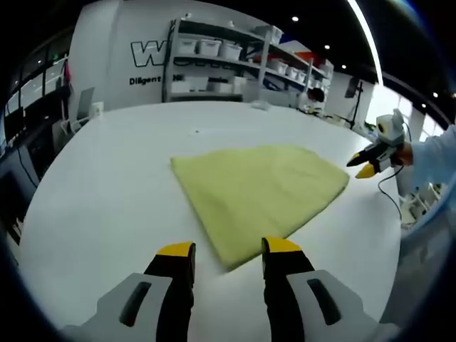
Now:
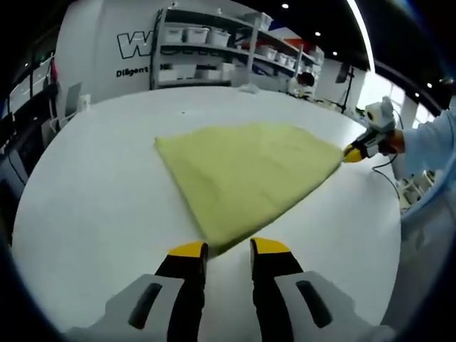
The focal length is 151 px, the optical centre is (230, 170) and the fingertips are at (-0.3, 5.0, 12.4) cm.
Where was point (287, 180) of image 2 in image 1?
[294, 205]
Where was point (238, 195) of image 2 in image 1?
[248, 218]
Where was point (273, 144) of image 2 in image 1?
[282, 168]
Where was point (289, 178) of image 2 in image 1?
[296, 203]
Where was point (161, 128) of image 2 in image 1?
[174, 147]
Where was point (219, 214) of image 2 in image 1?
[231, 236]
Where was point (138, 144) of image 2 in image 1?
[154, 163]
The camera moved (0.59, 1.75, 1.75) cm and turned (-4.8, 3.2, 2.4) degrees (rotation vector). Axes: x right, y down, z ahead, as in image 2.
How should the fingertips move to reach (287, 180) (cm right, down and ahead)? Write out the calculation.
Match in image 1: (294, 205)
Lens distortion: small
Without the rotation = (294, 205) rotated by (4.8, -3.2, -2.4) degrees = (285, 189)
Disparity in y = 189 - 180 = 9 px, too small to triangulate
Depth ≈ 20.7 cm
Right of the camera ≈ 8.2 cm
Down from the camera ≈ 1.4 cm
From the fingertips = (right, down, depth) - fingertips = (8.2, 1.4, 20.7) - (-0.3, 5.0, 12.4) = (8.5, -3.6, 8.3) cm
Between the fingers? no
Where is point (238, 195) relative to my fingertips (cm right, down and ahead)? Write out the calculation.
Match in image 1: (248, 218)
Lens distortion: too large to triangulate
Depth ≈ 17.0 cm
Right of the camera = (x - centre x) × depth / focal length = (238 - 230) × 17.0 / 151 = 0.9 cm
Down from the camera = (y - centre y) × depth / focal length = (195 - 170) × 17.0 / 151 = 2.8 cm
From the fingertips = (right, down, depth) - fingertips = (0.9, 2.8, 17.0) - (-0.3, 5.0, 12.4) = (1.2, -2.2, 4.6) cm
Between the fingers? no
